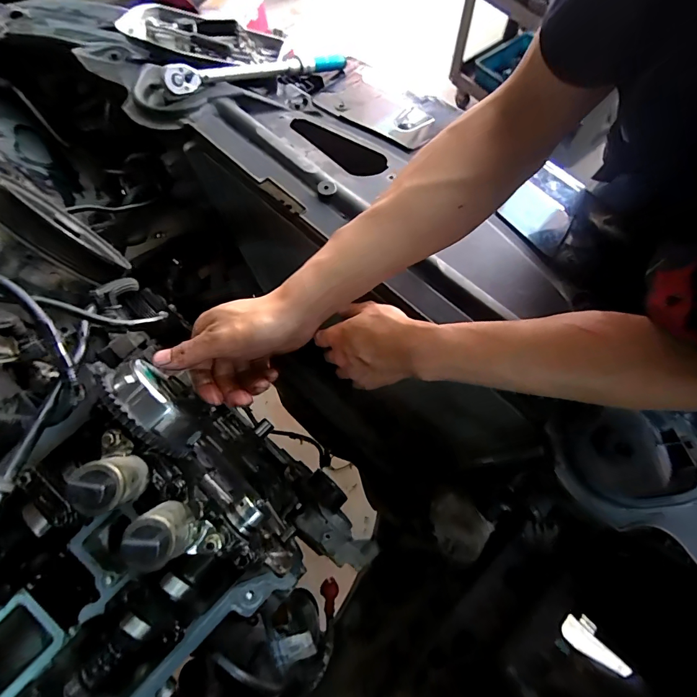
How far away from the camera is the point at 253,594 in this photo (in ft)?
1.017

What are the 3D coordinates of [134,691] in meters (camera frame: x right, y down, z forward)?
(-0.165, 0.264, 0.296)

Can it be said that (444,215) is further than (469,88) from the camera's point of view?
No

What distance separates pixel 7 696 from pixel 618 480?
52.1 cm

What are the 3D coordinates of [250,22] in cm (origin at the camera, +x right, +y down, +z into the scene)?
(-51.9, -173.4, 204.5)

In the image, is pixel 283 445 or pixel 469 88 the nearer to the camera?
pixel 283 445

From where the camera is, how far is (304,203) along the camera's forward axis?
464 millimetres

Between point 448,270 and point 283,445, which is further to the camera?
point 283,445

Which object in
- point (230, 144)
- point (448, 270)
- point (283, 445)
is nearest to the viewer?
point (448, 270)

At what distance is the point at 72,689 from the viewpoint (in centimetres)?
28.2

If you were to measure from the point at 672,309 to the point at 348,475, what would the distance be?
107.3 cm

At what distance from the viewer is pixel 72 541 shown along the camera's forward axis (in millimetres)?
304

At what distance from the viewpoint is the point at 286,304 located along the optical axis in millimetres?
322

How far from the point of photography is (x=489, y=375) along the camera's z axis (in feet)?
1.160

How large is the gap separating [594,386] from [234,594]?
34.4 cm

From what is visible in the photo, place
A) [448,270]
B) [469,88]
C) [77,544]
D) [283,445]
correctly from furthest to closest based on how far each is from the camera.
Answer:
1. [469,88]
2. [283,445]
3. [448,270]
4. [77,544]

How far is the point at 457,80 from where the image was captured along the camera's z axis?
1.750m

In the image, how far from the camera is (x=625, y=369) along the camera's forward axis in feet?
1.030

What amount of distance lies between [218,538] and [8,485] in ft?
0.455

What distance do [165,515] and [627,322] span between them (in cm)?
38.5

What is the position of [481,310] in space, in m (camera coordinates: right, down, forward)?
(0.141, -0.040, 0.408)

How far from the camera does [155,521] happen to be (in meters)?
0.240

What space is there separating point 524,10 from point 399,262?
5.094 feet
